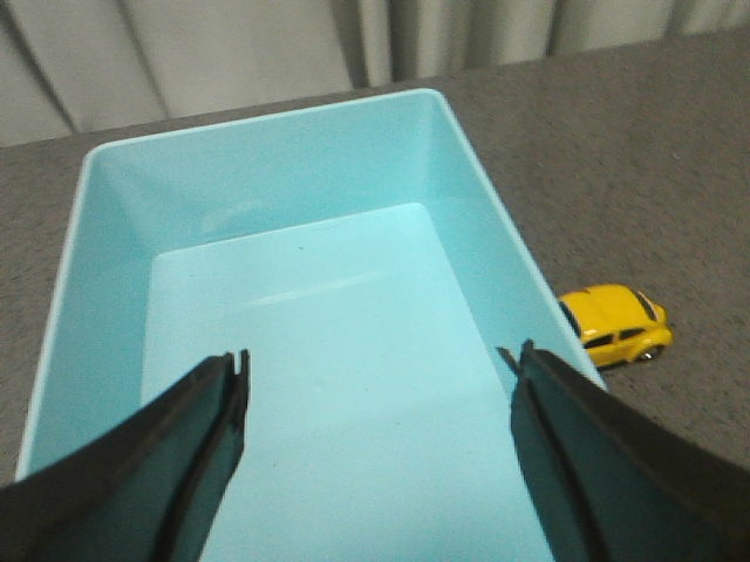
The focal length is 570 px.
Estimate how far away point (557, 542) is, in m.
0.092
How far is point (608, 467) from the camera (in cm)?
7.8
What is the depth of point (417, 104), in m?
0.403
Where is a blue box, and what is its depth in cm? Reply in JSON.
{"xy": [340, 240], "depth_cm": 44.5}
